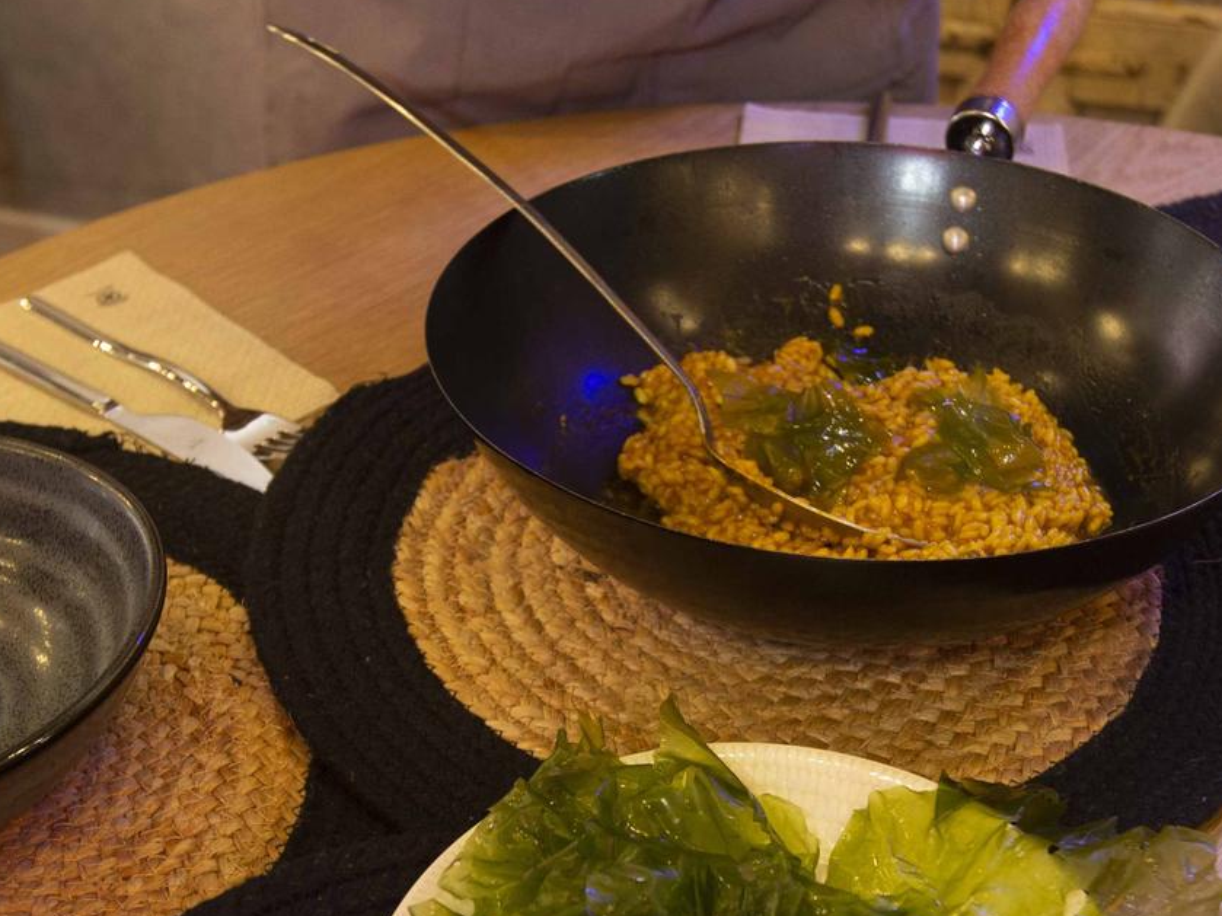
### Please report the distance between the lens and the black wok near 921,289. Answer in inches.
~35.1in.

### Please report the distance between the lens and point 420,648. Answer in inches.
~30.5in.

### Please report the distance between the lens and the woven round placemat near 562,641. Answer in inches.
~30.9in.

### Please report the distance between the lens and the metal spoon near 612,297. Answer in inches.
~30.3in.

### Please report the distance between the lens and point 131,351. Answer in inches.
~36.6in.

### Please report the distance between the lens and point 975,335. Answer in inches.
~34.8in.

